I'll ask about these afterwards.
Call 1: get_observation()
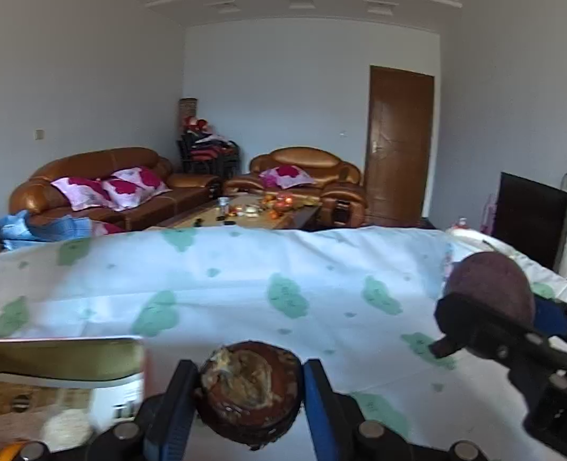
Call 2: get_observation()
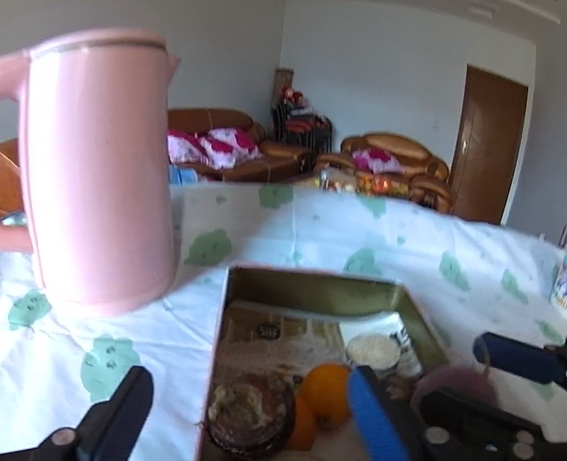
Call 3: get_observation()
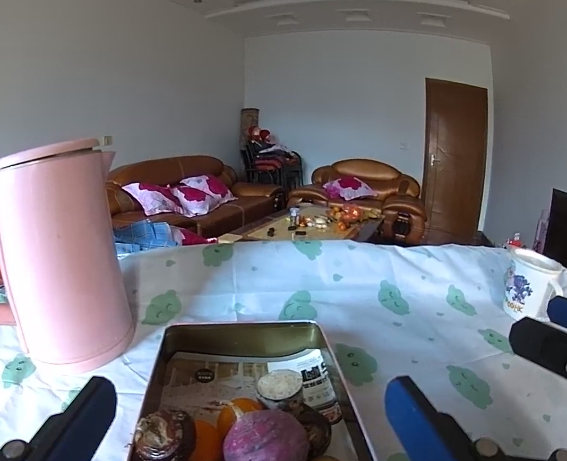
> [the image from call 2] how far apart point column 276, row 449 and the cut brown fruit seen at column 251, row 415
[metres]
0.02 m
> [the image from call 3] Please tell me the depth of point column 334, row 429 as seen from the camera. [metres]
0.21 m
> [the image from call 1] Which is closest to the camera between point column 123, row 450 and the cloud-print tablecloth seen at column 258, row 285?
point column 123, row 450
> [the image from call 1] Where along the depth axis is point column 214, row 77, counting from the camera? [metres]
4.22 m
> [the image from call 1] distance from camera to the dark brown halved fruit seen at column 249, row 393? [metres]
0.09 m
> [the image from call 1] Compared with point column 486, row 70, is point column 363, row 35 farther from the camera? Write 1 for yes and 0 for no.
1
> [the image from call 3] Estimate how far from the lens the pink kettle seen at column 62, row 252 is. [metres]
0.25 m
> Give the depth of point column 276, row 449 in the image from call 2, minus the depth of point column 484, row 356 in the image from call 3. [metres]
-0.20 m
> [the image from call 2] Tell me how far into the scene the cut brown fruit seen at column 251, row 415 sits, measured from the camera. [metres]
0.11 m
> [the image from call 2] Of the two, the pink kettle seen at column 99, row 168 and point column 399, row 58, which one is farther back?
point column 399, row 58
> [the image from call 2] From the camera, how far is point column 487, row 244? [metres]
0.43 m
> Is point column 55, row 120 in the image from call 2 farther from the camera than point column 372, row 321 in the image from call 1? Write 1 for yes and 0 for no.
0
